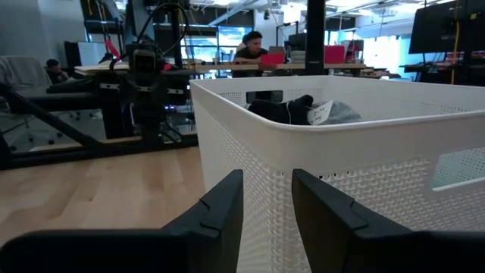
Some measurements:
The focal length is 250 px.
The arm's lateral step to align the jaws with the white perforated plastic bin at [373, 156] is 2.3 inches to the right.
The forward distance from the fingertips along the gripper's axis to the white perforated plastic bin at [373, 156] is 0.9 inches.
